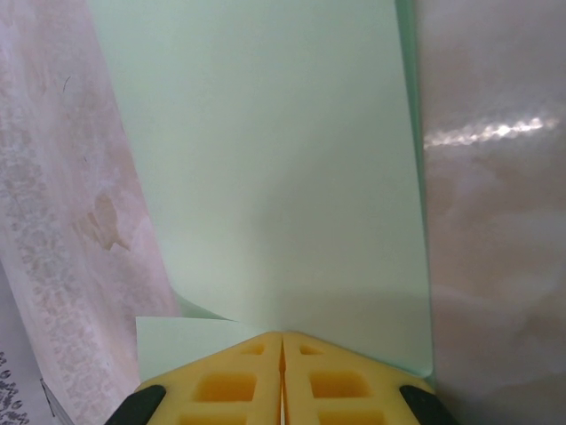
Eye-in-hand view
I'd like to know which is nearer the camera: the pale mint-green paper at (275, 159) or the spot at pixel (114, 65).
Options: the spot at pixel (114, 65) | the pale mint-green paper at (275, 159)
the pale mint-green paper at (275, 159)
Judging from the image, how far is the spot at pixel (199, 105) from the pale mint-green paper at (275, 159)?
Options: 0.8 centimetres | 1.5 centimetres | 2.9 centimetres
2.9 centimetres
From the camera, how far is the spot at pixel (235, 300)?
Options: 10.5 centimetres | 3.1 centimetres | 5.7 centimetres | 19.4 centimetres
10.5 centimetres
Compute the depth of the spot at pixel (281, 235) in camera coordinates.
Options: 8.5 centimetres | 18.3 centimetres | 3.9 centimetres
8.5 centimetres
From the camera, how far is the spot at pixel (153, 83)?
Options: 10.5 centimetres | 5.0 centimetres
10.5 centimetres
